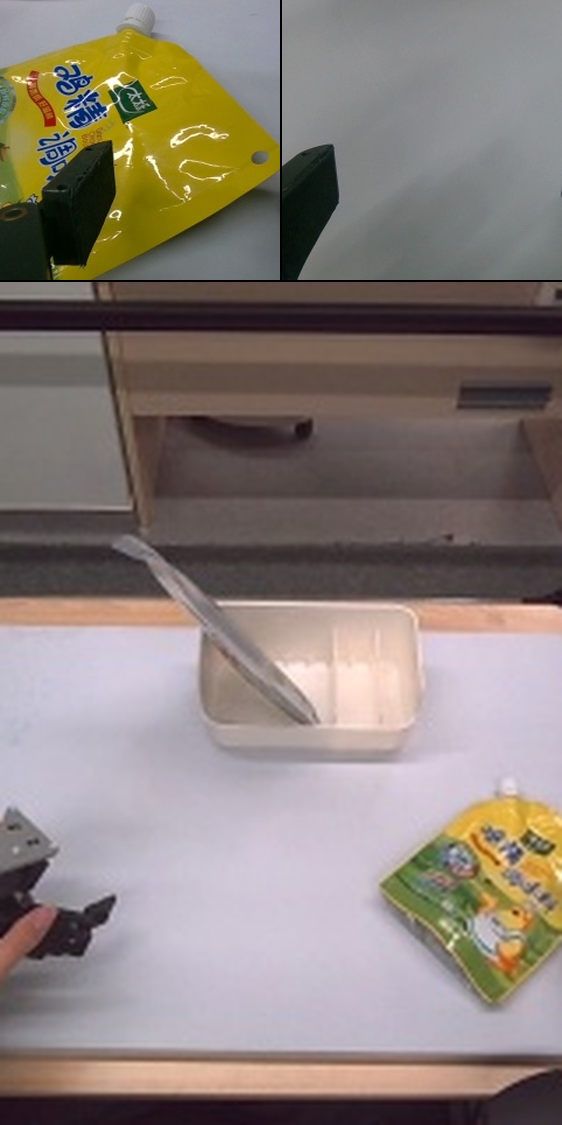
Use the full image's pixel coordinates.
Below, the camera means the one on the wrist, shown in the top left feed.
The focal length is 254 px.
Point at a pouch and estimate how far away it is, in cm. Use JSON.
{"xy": [106, 105], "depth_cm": 13.9}
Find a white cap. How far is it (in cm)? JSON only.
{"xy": [136, 17], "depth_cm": 16.2}
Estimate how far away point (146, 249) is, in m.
0.103
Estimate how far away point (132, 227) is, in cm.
10.7
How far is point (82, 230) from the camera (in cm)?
6.6
